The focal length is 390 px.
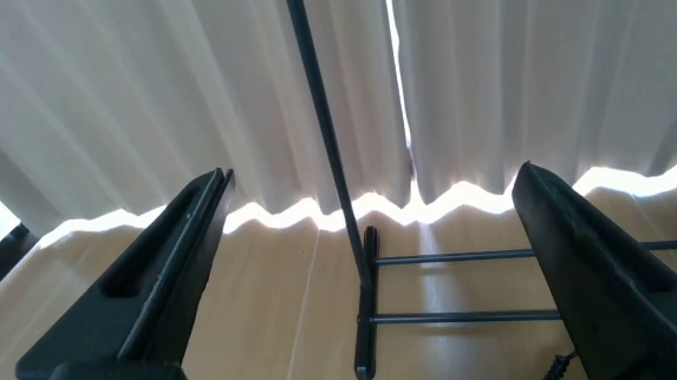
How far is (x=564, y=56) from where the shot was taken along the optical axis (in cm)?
82.2

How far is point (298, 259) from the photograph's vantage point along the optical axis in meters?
1.113

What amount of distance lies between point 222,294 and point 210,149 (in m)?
0.416

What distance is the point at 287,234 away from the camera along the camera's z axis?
46.95 inches

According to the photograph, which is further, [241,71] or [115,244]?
[115,244]

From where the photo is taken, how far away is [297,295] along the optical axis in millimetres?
1020

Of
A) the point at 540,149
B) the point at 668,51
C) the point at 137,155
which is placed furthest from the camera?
the point at 137,155

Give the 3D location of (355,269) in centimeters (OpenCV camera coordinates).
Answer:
(4.3, 21.0, 103.2)

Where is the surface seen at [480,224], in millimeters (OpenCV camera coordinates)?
(382, 93, 1046)

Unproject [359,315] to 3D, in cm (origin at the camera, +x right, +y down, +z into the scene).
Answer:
(4.8, 28.7, 89.0)

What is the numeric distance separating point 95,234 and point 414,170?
46.29 inches

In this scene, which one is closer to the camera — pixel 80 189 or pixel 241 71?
pixel 241 71

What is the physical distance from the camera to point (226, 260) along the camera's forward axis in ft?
3.875

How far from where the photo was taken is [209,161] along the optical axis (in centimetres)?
115.9

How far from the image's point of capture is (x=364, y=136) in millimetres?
1044

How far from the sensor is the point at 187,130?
3.580 feet

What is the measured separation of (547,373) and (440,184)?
533mm

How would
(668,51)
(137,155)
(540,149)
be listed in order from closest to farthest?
(668,51) < (540,149) < (137,155)

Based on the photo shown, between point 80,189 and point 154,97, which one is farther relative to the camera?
point 80,189

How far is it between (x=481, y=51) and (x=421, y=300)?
0.577 metres

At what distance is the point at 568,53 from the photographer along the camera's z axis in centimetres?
81.4

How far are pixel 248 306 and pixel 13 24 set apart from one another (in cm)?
88.5

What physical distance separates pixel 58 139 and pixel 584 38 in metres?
1.420
